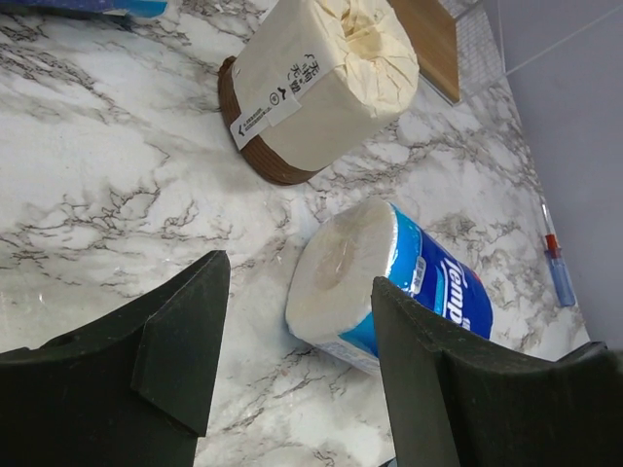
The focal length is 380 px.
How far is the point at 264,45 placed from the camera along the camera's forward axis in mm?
247

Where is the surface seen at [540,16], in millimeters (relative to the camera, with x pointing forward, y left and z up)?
(730, -439, 430)

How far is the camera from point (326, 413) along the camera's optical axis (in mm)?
286

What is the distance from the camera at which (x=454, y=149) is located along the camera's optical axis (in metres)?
0.532

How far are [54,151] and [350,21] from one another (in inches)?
8.04

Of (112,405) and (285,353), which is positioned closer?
(112,405)

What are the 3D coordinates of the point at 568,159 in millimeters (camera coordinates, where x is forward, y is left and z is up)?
(699, -471, 147)

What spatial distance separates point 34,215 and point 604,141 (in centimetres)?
81.3

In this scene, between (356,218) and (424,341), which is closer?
(424,341)

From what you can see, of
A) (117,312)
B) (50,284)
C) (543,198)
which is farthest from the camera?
(543,198)

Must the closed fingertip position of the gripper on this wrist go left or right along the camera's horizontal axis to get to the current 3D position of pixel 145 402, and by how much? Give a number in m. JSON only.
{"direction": "left", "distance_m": 0.027}

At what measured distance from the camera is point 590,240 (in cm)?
67.5

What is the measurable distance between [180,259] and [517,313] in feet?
1.517

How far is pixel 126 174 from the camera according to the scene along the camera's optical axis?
0.789 feet

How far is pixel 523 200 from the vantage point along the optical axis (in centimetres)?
63.9

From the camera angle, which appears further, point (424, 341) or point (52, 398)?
point (424, 341)

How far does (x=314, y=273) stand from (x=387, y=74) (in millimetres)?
144

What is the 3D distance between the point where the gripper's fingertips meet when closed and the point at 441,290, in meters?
0.125

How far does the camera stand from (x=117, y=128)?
244 mm

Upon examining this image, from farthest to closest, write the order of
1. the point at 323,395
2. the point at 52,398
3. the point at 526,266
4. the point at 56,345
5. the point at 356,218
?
the point at 526,266, the point at 323,395, the point at 356,218, the point at 56,345, the point at 52,398

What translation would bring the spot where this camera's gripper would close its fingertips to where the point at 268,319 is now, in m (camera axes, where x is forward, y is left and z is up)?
(0.127, 0.027, -0.040)

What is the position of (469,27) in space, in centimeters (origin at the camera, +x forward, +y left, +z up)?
(70.8, -29.2, 39.5)

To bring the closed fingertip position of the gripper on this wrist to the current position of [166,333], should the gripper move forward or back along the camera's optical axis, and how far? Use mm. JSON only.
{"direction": "back", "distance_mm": 59}

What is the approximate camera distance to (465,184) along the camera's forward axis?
0.525 metres

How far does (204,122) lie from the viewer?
0.944 ft

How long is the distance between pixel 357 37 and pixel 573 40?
0.654 meters

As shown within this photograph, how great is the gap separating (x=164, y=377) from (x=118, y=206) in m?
0.180
